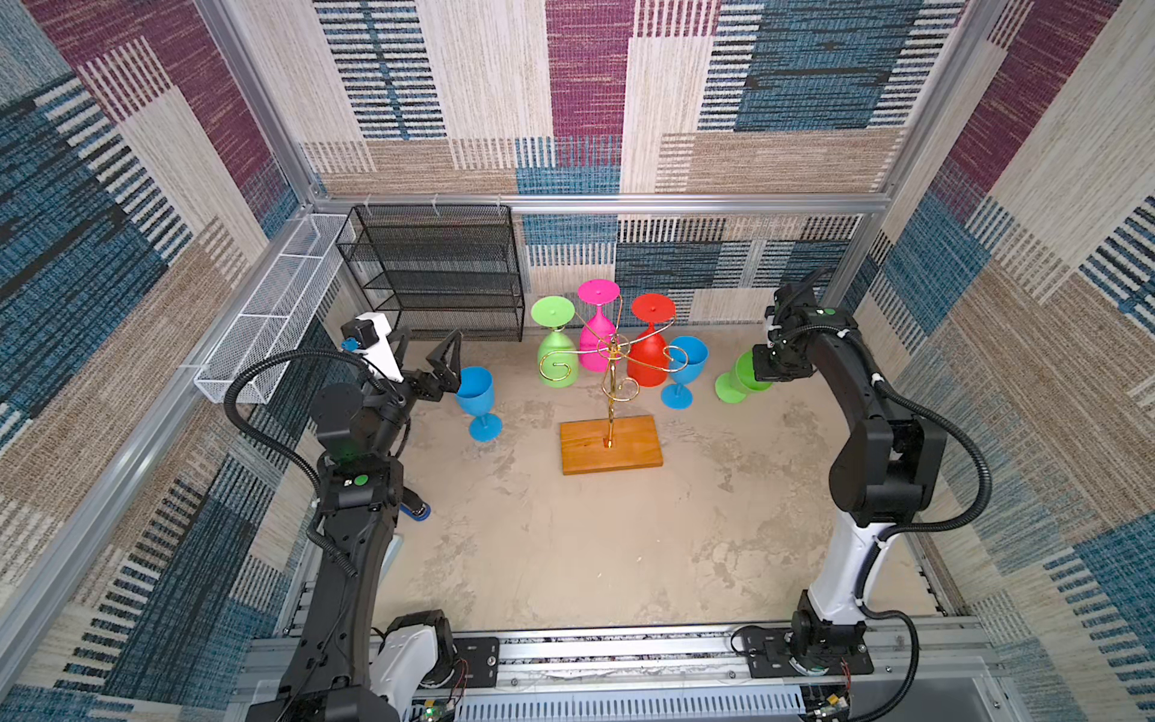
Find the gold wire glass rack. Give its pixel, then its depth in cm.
(615, 390), 79.4 cm
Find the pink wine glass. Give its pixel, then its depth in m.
(599, 343), 0.768 m
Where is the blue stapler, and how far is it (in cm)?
(412, 505), 87.5 cm
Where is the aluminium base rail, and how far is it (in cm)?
(628, 678), 74.0 cm
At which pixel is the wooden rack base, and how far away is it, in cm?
(601, 444), 98.9 cm
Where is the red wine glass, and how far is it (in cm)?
(648, 357), 84.0 cm
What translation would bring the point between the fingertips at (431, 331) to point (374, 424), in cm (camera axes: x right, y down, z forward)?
-2.4, 12.5, -13.4
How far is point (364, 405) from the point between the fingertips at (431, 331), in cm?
19.5
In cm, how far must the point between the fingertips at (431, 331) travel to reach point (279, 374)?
25.3
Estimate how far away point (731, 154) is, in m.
0.906
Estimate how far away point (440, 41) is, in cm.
73.8
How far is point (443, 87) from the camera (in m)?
0.794
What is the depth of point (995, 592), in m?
0.747
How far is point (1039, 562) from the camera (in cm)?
67.2
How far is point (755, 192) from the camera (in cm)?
97.0
